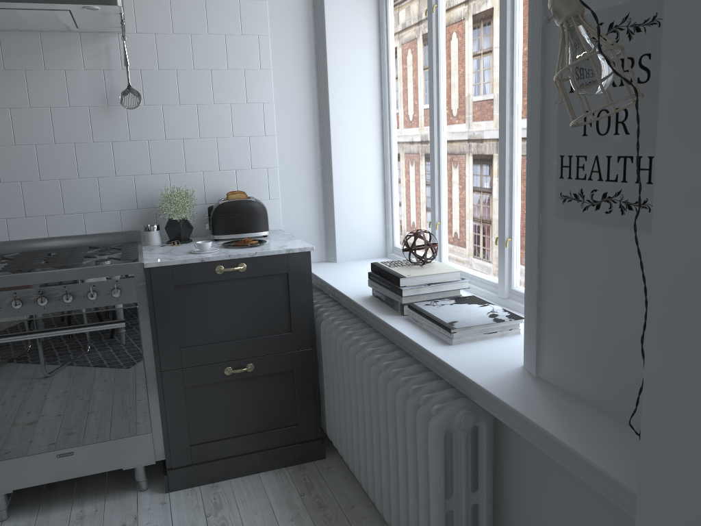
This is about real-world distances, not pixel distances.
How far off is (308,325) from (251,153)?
3.27ft

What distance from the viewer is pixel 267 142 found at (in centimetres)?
318

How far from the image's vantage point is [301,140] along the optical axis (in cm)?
324

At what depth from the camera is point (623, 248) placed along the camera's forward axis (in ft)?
4.31

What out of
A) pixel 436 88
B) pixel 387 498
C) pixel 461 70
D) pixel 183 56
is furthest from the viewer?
pixel 183 56

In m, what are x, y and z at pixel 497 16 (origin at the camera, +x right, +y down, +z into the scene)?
(0.55, -0.92, 2.26)

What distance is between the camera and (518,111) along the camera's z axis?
2.19 metres

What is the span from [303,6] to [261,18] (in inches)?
9.3

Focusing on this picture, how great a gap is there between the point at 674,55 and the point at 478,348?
1198 millimetres

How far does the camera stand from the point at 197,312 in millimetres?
2607

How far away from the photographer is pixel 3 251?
9.32 feet

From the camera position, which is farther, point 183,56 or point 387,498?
point 183,56

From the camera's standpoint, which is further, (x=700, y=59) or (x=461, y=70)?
(x=461, y=70)

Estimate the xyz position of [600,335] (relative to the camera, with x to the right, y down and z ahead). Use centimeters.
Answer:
(58, 17, 141)

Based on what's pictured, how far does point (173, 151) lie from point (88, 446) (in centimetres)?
143

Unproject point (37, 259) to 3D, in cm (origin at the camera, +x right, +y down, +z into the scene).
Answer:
(-136, -1, 264)

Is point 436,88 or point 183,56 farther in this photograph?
point 183,56

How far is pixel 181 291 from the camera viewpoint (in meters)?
2.57

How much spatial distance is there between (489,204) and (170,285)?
1356mm

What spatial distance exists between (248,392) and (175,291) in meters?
0.57

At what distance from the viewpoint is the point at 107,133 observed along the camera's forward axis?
2923mm

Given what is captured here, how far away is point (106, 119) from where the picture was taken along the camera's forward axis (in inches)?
115

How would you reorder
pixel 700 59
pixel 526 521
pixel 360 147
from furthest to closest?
pixel 360 147
pixel 526 521
pixel 700 59
